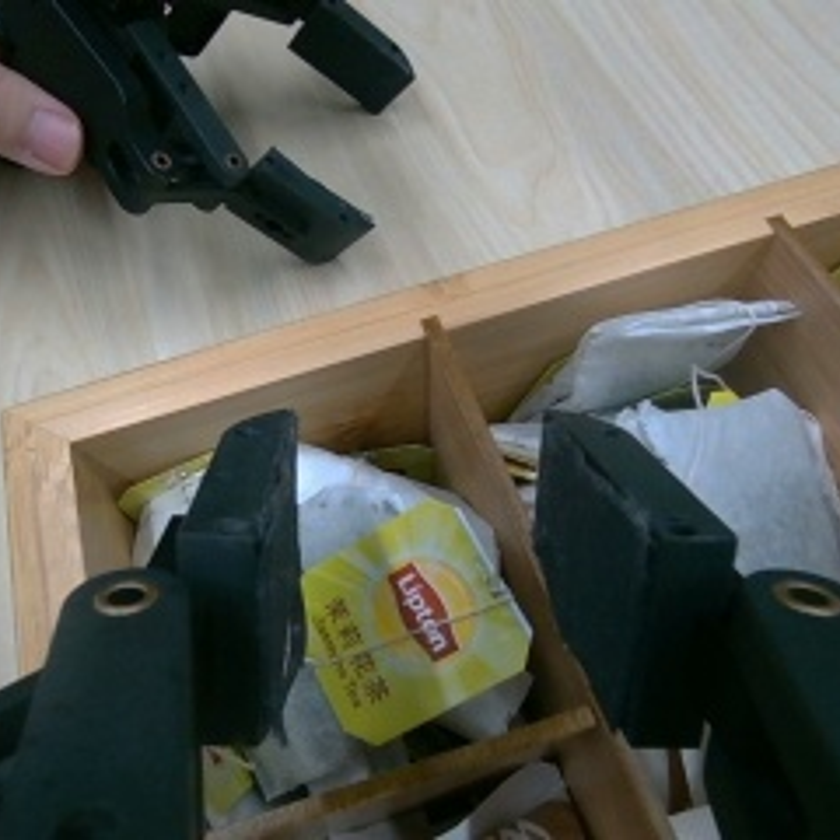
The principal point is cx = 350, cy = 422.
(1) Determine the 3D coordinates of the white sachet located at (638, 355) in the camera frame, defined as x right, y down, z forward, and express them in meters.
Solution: [0.053, -0.012, 0.139]
